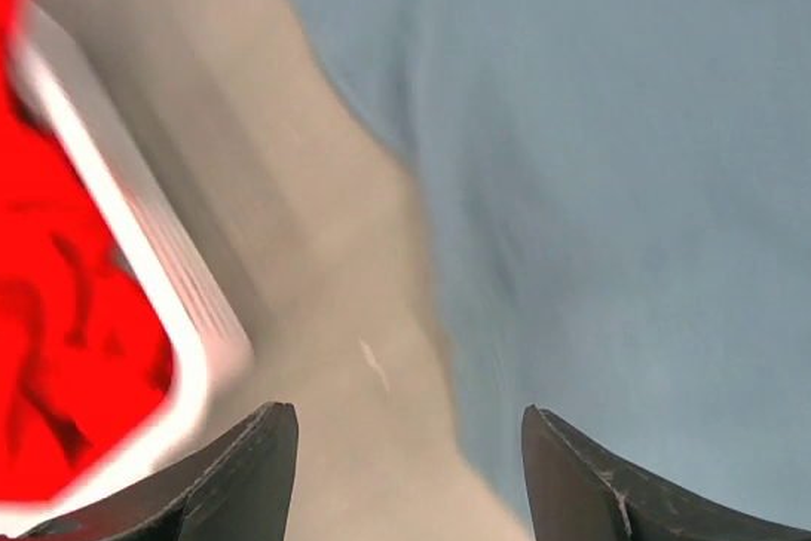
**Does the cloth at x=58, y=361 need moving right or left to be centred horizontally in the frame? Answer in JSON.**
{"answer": "right"}

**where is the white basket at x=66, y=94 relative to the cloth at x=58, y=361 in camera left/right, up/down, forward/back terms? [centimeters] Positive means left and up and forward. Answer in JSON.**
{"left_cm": -1.8, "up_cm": 13.5, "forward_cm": -2.4}

